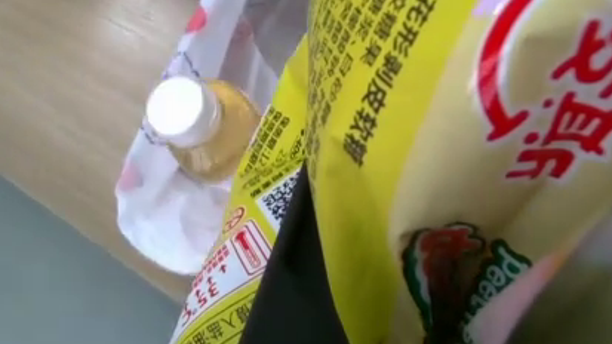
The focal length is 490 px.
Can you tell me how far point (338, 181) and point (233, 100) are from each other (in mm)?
258

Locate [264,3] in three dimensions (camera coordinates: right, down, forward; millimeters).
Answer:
(-38, -157, 451)

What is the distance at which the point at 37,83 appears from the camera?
1.790 feet

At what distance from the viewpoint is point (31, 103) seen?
54.1 cm

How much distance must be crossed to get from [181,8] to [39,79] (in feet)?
0.58

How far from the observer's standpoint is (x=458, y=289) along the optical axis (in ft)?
0.22

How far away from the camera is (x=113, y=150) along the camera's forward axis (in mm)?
496

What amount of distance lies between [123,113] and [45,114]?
9.5 centimetres

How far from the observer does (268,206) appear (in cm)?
11.5

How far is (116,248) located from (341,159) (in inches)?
17.53

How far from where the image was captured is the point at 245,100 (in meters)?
0.33

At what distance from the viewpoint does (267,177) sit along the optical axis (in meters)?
0.12

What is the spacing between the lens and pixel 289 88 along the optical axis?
0.431 feet

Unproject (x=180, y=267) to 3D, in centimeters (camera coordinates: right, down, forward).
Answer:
(-8.9, 6.9, 35.9)

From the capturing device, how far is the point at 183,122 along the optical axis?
281mm

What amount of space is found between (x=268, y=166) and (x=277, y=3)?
37.6cm

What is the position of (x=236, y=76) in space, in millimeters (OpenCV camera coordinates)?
(-63, -88, 448)

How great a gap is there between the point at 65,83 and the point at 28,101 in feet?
0.15
